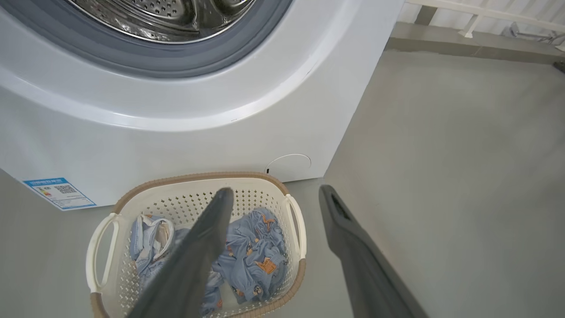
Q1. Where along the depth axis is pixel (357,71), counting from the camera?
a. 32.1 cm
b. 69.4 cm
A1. a

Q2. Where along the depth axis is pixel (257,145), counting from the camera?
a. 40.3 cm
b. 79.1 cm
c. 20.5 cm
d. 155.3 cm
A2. a

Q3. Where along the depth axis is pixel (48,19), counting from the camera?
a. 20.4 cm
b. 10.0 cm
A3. a

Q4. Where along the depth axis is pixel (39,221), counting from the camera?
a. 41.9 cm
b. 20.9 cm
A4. a

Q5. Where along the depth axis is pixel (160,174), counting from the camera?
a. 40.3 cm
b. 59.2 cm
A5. a

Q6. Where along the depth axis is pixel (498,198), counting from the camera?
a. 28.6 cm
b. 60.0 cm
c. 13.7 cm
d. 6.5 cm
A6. b

